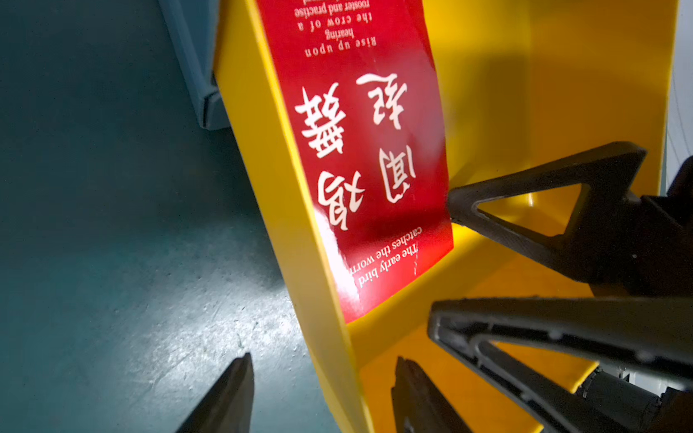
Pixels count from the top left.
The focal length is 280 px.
Question: Compare the depth of point (x=385, y=258) and point (x=610, y=137). Which is farther? Tell me briefly.
Answer: Point (x=610, y=137), by depth.

Question: what is distance of the yellow drawer at (x=492, y=84) to the camera
[centimeters] Tell me briefly.
Answer: It's 16.8 cm away.

Question: Where along the depth axis is point (x=77, y=126), counting from the camera in centimeters? Tell me briefly.
Answer: 13.1 cm or so.

Question: In this photo, does point (x=568, y=101) lie less than 40 cm from the point the shot was taken from? Reply YES or NO.
Answer: YES

Question: Measure the yellow drawer at (x=492, y=84) to point (x=197, y=274), straight line. [centimeters] Tell me briefly.
Answer: I get 20.2 cm.

Question: I need the actual distance from point (x=484, y=176) to point (x=610, y=137), not the on-screen one. [centimeters] Tell me briefly.
Answer: roughly 6.5 cm

Question: Determine the distance from point (x=568, y=101) to point (x=77, y=126). [centimeters] Tell me briefly.
Answer: I'd say 26.7 cm.

Question: I want to know how far point (x=484, y=176) is from the camera. [centimeters] Tell me briefly.
Answer: About 17.6 cm from the camera.

